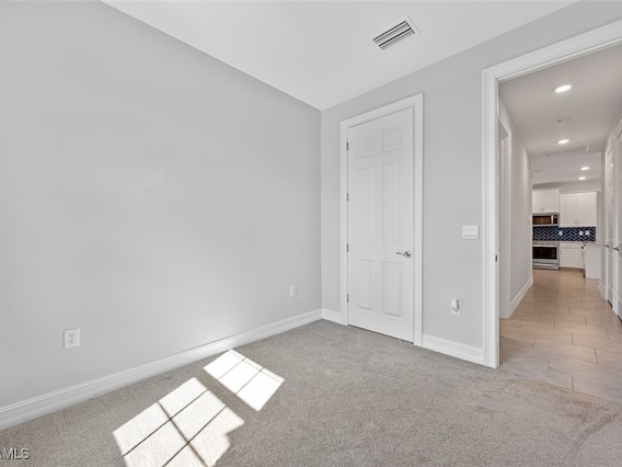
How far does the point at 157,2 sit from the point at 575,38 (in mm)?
2921

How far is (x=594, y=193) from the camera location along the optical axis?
8054 millimetres

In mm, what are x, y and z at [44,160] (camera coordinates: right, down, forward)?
(-1685, -460, 1779)

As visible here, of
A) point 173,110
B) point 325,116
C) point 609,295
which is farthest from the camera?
point 609,295

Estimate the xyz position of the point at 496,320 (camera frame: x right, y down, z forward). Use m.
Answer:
(1.51, 0.71, 2.39)

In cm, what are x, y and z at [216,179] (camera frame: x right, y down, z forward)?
(-89, -51, 267)

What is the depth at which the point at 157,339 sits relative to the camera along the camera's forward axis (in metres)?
2.27

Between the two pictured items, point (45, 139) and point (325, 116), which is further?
point (325, 116)

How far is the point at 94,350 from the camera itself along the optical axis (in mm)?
1966

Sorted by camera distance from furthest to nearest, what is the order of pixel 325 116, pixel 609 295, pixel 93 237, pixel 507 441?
pixel 609 295, pixel 325 116, pixel 93 237, pixel 507 441

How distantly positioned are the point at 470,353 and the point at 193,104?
323cm

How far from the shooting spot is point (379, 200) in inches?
125

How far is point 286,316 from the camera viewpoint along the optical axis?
3338mm

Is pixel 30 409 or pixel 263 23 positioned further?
pixel 263 23

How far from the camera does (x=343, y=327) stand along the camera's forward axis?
3438 mm

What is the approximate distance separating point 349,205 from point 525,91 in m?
2.30

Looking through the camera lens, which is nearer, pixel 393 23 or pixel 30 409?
pixel 30 409

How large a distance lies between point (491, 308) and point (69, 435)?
9.82ft

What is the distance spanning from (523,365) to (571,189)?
8.68 meters

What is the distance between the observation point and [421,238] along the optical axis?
2.83 meters

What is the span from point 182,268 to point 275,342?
122cm

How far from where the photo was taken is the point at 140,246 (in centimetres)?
218

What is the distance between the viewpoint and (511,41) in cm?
231
